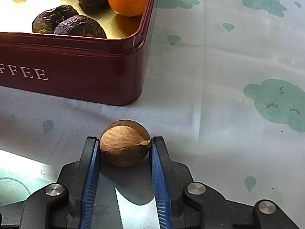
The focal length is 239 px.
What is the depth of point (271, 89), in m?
0.154
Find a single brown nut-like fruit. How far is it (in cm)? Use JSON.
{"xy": [124, 142], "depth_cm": 11.0}
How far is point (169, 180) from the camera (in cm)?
8.0
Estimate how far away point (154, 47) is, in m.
0.182
